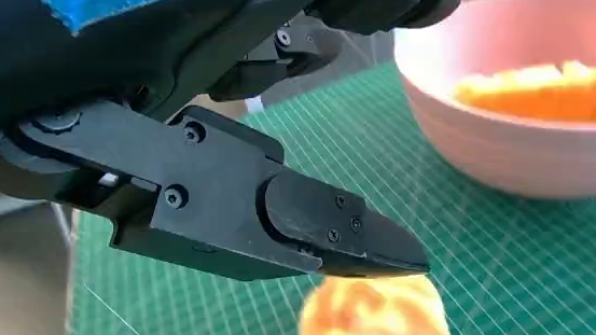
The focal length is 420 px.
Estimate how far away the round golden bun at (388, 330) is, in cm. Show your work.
Actual size ≈ 7.4 cm
Opposite edges: (299, 330), (449, 330)
Size in the image = 449 - 299 = 150 px
Depth = focal length * actual size / size in the image = 420 * 7.4 / 150 = 20.7 cm
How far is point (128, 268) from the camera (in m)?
0.303
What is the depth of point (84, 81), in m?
0.061
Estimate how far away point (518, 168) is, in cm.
24.1
